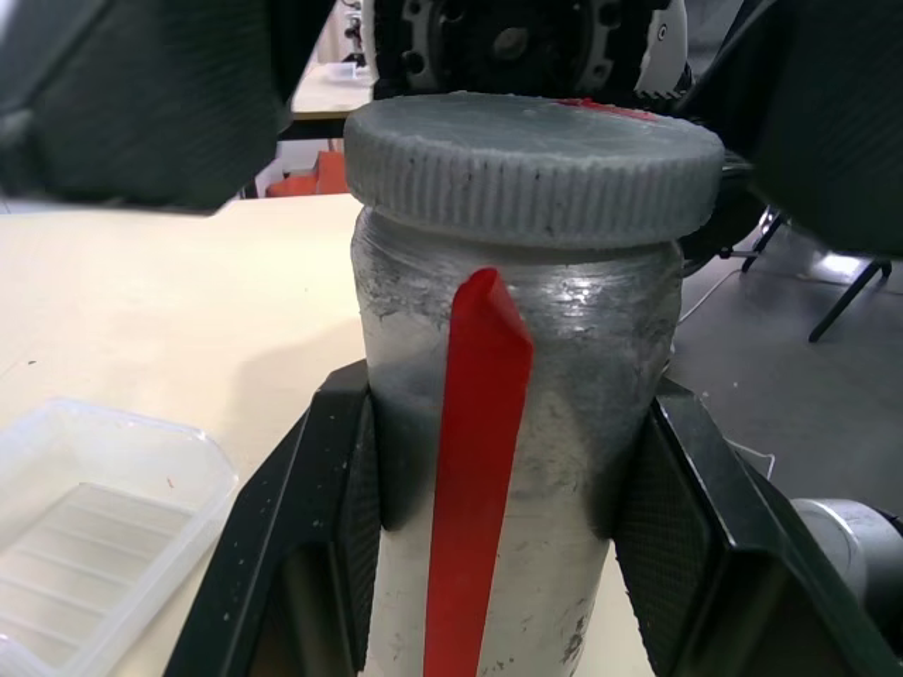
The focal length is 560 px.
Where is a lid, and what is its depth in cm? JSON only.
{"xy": [490, 168], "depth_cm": 5.6}
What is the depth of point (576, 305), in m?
0.06
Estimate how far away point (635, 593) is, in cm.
7.8
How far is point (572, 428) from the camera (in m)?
0.07
